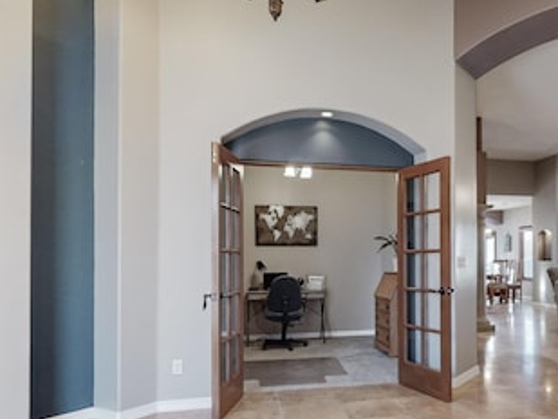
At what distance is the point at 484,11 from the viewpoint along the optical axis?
4.42 m

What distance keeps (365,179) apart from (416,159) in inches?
128

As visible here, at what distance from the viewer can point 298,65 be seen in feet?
14.9

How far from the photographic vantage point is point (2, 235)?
11.6ft

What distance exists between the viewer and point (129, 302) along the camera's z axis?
411cm

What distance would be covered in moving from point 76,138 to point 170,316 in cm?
153

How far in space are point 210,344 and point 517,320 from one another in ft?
23.1

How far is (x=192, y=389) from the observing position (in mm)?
4257

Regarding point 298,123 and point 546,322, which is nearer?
point 298,123

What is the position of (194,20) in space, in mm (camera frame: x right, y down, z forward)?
(-634, -1534, 4512)

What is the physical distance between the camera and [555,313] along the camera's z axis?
957 centimetres

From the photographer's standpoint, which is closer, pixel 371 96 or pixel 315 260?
pixel 371 96

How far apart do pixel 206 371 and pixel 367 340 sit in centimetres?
367

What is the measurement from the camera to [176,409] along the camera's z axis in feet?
13.8

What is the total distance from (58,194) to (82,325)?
1.00 meters

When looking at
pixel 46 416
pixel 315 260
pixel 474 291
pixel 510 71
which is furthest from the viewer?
pixel 315 260

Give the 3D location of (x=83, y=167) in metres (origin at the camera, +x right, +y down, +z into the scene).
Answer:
(-1.41, -0.30, 4.22)

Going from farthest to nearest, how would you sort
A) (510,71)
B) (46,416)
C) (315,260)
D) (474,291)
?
(315,260) → (510,71) → (474,291) → (46,416)

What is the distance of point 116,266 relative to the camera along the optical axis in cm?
409

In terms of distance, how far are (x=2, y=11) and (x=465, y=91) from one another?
366 centimetres

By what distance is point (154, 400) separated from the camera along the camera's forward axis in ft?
13.8

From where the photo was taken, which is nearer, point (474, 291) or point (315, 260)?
point (474, 291)

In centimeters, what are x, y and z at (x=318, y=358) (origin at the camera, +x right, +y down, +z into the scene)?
(52, 185, 610)
